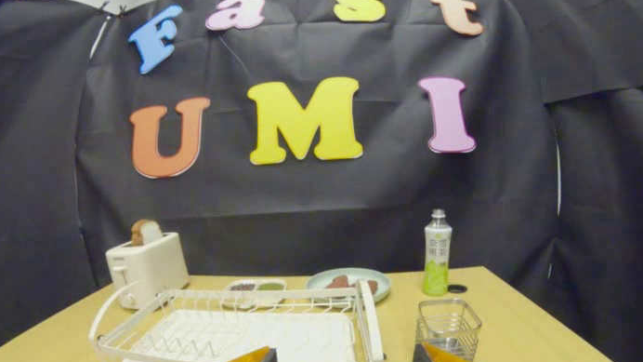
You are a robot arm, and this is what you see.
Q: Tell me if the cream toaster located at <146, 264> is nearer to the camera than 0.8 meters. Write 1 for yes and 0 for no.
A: 1
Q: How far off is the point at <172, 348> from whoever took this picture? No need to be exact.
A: The camera sees the point at <172, 348> at a depth of 0.36 meters.
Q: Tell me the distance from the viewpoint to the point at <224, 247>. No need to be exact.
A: From where the picture was taken, the point at <224, 247> is about 0.87 meters away.
